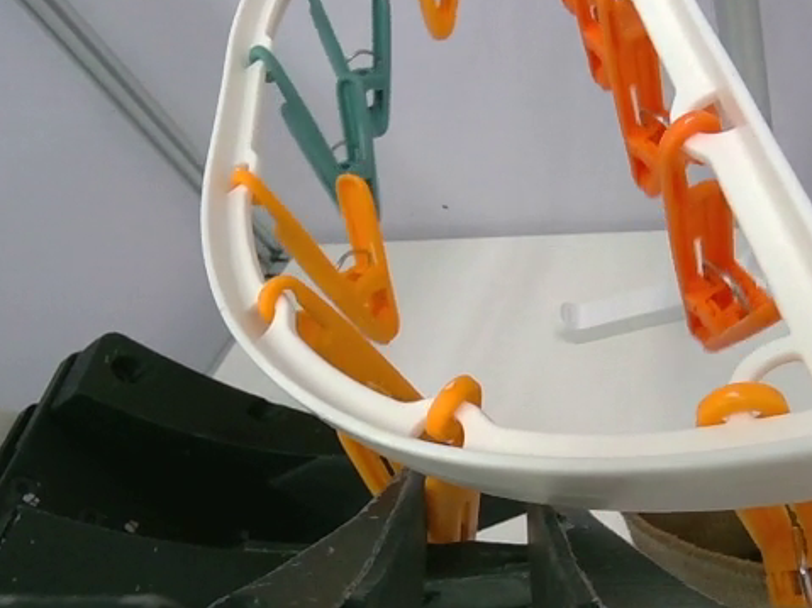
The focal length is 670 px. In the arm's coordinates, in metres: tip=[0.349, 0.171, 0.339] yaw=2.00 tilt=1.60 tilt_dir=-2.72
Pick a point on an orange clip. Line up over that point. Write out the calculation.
Orange clip: at (802, 546)
Where the gripper would land: (478, 476)
Error right in the image ≈ 0.061 m
Error up in the image ≈ -0.027 m
Image right, in the arm's axes = (cos(yaw), sin(yaw)) = (cos(2.00), sin(2.00)) = (-0.416, 0.909)
Image up, in the arm's axes = (-sin(yaw), cos(yaw)) = (-0.909, -0.416)
Move = error right * image right + error up * image up = 0.061 * (-0.416, 0.909) + (-0.027) * (-0.909, -0.416) = (-0.001, 0.067) m
Target = tip + move = (0.349, 0.171) + (-0.001, 0.067) = (0.348, 0.238) m
Distance to move = sqrt((-0.001)^2 + 0.067^2) = 0.067 m
Lined up already (within 0.02 m)? 0.067 >= 0.02, so no
